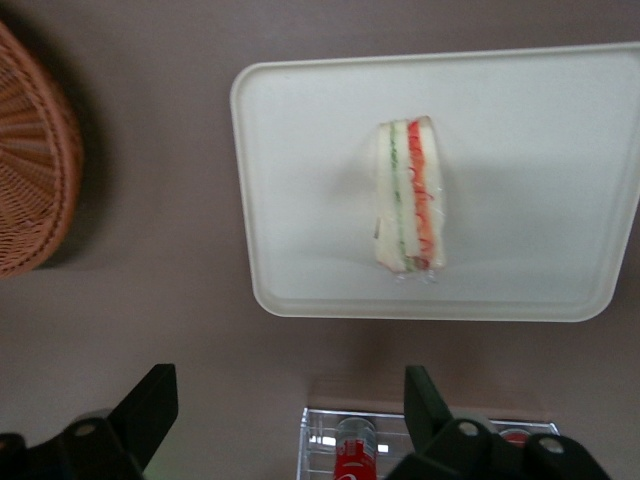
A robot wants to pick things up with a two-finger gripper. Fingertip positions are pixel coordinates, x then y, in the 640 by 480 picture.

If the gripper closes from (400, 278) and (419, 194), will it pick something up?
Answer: No

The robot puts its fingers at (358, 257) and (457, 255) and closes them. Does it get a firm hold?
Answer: Yes

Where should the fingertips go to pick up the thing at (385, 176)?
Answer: [[363, 238], [459, 225]]

